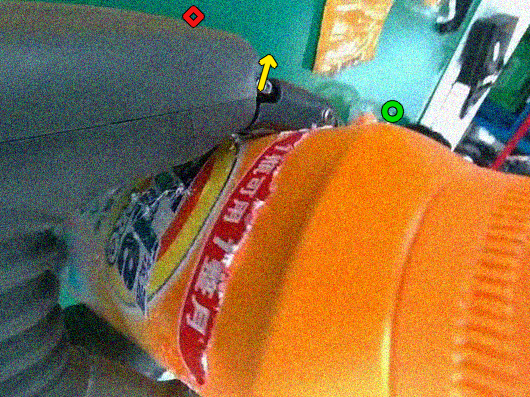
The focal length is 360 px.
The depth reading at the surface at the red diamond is 28.3 centimetres.
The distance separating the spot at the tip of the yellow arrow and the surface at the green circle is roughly 38.6 centimetres.
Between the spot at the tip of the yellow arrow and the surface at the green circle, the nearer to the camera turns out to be the spot at the tip of the yellow arrow.
